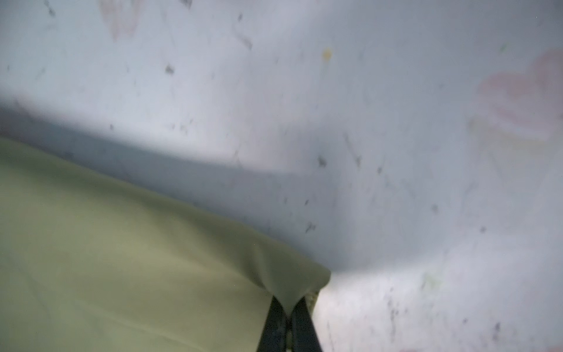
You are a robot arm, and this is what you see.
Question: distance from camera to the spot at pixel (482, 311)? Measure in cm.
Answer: 9.6 cm

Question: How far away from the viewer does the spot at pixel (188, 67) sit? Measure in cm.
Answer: 10.2 cm

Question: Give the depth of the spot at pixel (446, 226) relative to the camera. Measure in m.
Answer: 0.094 m

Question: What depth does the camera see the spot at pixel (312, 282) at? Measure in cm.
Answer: 9.7 cm

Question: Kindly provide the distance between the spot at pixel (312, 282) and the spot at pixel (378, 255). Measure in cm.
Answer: 3.6 cm

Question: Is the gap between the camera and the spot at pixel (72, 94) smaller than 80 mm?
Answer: no

